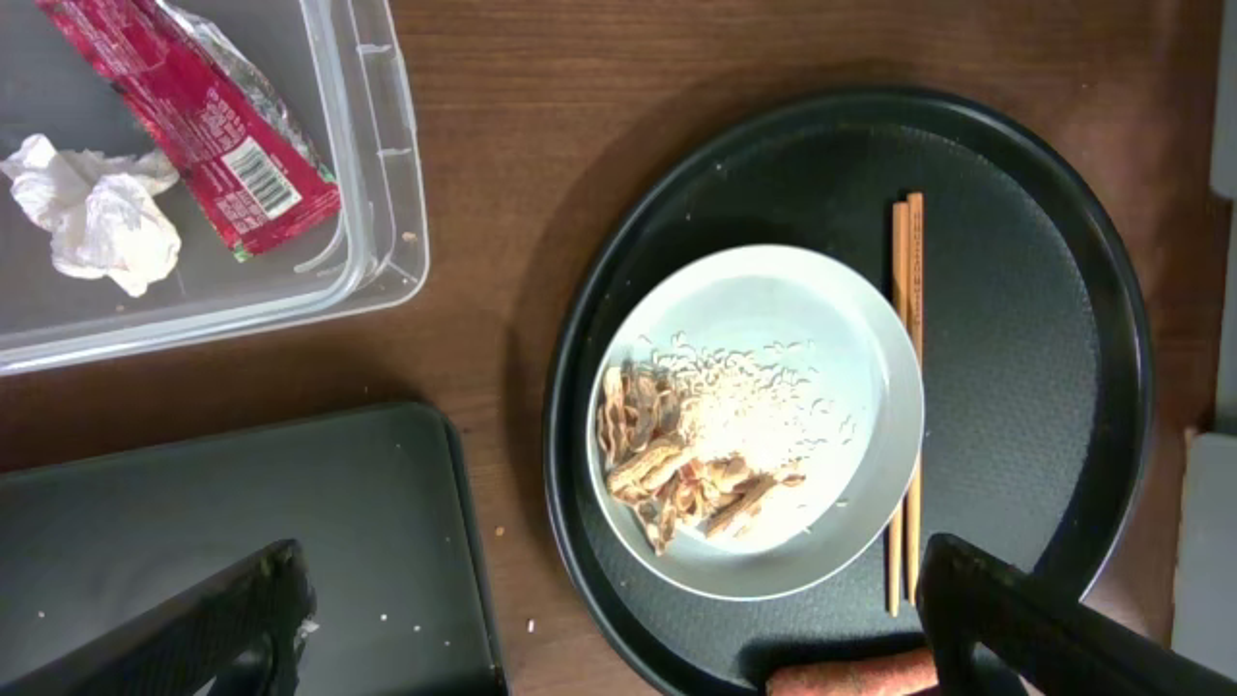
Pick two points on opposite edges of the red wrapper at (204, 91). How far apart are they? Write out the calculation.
Real size ≈ 4.8 cm
Endpoints: (150, 134), (245, 60)
Size in the image = √((245 − 150)² + (134 − 60)²) = 120 px
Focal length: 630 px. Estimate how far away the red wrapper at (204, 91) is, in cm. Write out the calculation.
Depth = focal length × real size / size in the image = 630 × 4.8 / 120 = 25.2 cm
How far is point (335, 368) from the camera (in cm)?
30.4
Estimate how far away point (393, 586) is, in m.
0.316
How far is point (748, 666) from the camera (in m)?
0.359
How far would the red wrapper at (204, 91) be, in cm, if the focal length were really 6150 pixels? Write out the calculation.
Depth = focal length × real size / size in the image = 6150 × 4.8 / 120 = 246.0 cm
